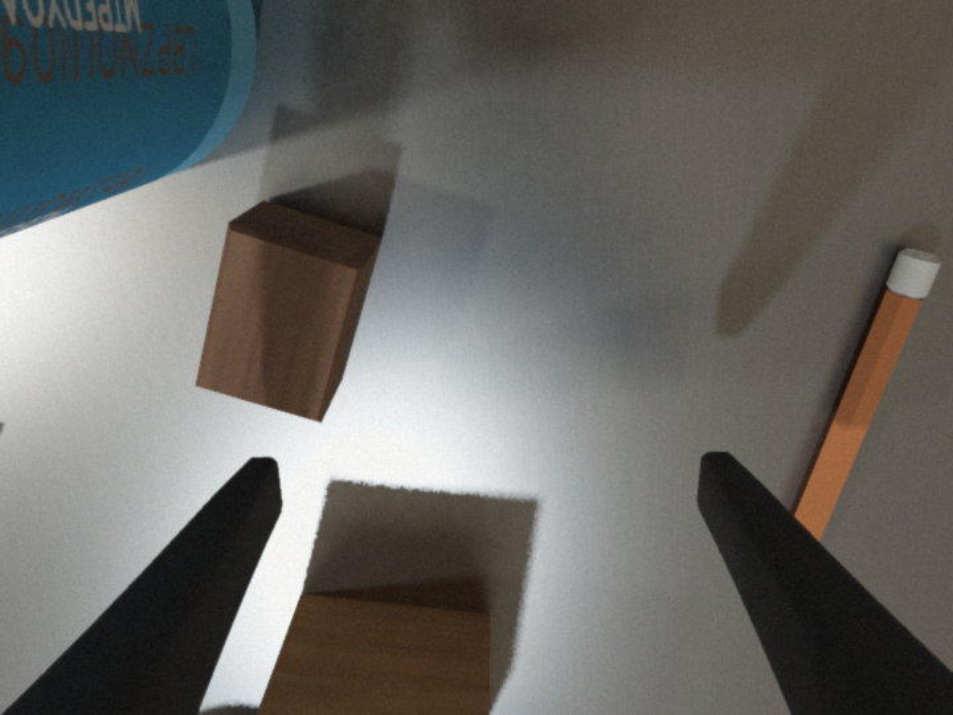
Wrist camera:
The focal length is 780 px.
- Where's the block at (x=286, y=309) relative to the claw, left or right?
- left
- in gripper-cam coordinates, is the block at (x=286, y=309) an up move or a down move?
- up
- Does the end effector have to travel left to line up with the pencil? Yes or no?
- no
